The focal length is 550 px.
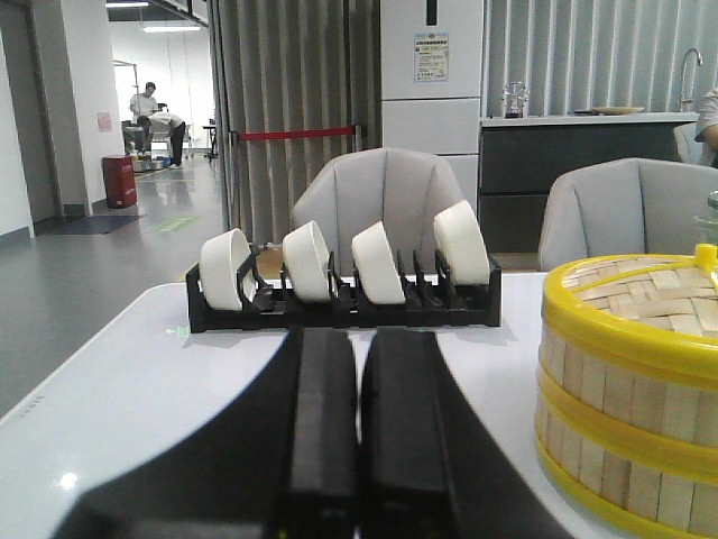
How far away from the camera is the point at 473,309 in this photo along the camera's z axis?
721 millimetres

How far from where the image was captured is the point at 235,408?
0.09 m

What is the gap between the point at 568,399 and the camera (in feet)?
1.28

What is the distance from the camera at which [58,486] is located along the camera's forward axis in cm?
42.6

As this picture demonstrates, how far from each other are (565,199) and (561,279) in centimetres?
69.4

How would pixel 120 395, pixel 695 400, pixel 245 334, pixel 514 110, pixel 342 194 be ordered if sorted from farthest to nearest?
pixel 514 110, pixel 342 194, pixel 245 334, pixel 120 395, pixel 695 400

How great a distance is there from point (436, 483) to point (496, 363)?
562 mm

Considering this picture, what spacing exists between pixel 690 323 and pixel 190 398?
1.451 ft

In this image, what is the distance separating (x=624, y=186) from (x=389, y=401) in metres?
1.15

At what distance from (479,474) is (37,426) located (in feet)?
1.80

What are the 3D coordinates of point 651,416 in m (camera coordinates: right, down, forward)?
(0.178, 0.104, 0.339)

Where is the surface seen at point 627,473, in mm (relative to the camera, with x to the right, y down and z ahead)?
(172, 147, 357)

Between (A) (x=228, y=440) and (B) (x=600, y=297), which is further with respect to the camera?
(B) (x=600, y=297)

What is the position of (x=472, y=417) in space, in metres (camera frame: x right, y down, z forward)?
(0.019, 0.030, 0.095)

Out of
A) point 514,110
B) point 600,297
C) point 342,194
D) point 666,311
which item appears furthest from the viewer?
point 514,110

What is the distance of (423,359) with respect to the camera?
110 mm

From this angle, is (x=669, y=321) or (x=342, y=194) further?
(x=342, y=194)

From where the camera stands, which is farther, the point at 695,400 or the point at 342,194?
the point at 342,194

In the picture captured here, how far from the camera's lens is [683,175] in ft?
3.56

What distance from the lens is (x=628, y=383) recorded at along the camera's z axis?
0.34 metres

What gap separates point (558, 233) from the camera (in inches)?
40.88

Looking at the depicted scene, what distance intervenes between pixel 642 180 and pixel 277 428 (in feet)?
3.92

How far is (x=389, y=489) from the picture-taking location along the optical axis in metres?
0.08
